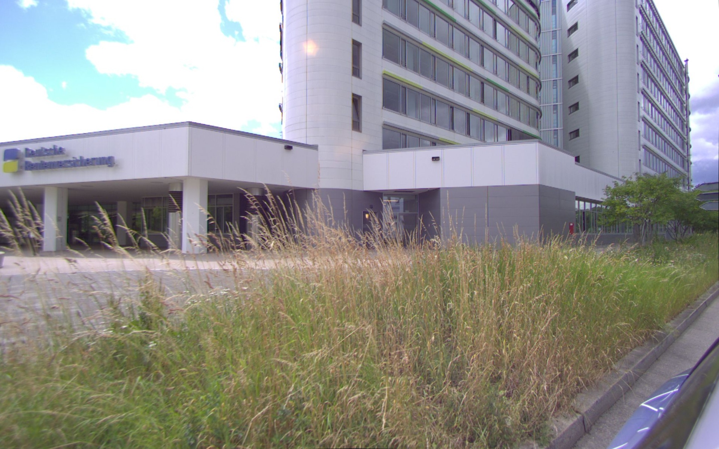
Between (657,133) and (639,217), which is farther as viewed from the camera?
(657,133)

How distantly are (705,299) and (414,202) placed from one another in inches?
781

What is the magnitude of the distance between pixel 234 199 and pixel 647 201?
21.9m

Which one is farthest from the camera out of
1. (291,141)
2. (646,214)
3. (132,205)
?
(132,205)

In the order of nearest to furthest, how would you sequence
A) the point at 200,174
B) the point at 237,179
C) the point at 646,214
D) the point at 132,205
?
the point at 646,214, the point at 200,174, the point at 237,179, the point at 132,205

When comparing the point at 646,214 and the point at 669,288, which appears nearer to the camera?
the point at 669,288

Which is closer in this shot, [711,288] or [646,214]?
[711,288]

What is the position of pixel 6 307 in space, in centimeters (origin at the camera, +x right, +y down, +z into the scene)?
(-527, 126, 562)

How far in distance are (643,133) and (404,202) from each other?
113 ft

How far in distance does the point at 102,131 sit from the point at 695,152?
90977 millimetres

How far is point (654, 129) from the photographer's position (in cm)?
4698

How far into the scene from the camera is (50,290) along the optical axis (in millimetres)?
6938

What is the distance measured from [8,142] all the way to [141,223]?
8.54m

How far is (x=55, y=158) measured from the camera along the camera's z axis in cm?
1964

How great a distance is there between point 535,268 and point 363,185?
19.2m

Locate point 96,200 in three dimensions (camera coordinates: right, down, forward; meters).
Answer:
(-21.31, -1.56, 30.73)

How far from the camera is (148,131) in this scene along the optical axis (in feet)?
58.2

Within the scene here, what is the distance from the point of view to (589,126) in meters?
44.6

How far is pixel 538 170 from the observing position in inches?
792

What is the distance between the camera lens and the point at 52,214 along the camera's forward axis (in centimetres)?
2112

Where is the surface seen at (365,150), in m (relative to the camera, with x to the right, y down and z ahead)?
(0.69, -4.18, 23.18)

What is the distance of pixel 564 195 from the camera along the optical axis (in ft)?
72.2

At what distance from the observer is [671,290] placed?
5668 millimetres
